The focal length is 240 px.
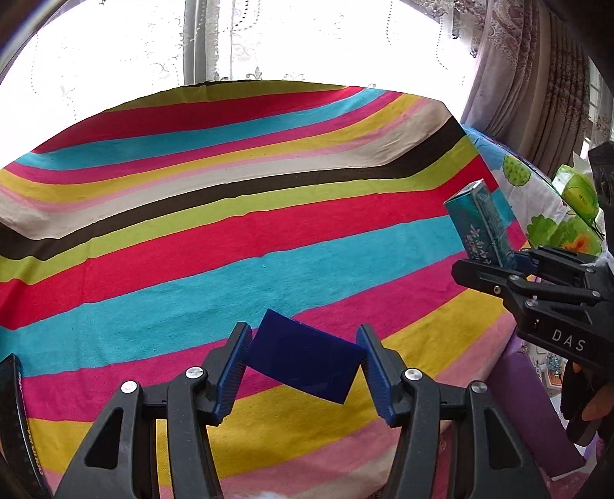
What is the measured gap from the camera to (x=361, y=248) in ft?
0.728

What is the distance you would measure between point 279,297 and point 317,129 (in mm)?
401

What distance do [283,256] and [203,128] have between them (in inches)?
15.22

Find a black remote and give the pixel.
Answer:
(12,414)

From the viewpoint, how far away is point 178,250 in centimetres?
20.3

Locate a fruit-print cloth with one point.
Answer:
(537, 207)

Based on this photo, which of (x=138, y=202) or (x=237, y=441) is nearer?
(x=237, y=441)

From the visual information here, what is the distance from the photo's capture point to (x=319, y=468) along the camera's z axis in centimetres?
9.5

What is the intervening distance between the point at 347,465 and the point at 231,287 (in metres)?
0.150

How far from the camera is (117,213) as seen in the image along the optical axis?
245 mm

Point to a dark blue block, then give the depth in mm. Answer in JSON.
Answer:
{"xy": [302, 361], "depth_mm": 94}

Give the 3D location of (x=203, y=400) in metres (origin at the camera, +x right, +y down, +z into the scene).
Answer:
(-0.032, 0.044, 0.064)

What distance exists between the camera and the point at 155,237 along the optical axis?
21.4 cm

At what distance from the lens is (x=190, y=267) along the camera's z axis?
0.620 feet

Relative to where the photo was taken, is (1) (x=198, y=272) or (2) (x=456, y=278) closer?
(2) (x=456, y=278)

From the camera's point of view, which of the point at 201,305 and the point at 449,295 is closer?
the point at 201,305

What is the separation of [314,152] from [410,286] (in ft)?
1.020

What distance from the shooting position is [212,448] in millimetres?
97

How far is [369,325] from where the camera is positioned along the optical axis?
11.0 cm

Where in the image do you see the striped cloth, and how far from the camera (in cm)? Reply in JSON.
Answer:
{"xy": [230, 214], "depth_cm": 24.5}

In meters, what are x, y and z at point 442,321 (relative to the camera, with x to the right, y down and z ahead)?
(0.115, 0.046, 0.168)
